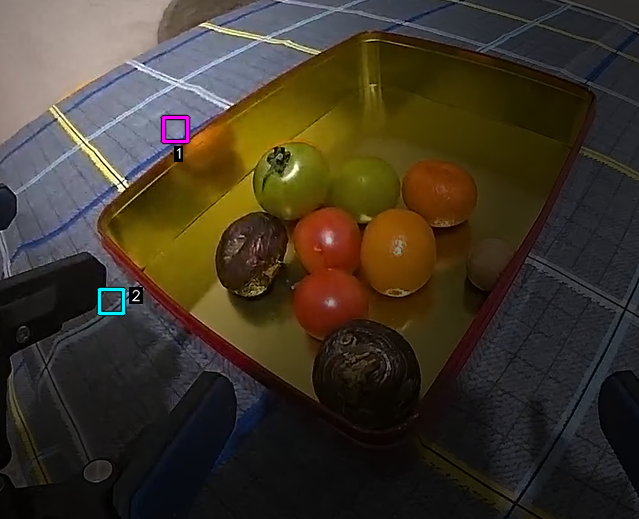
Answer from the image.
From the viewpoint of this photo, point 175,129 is 33.8 cm away.
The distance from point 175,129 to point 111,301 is 16.6 cm.
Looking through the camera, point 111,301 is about 23.1 cm away.
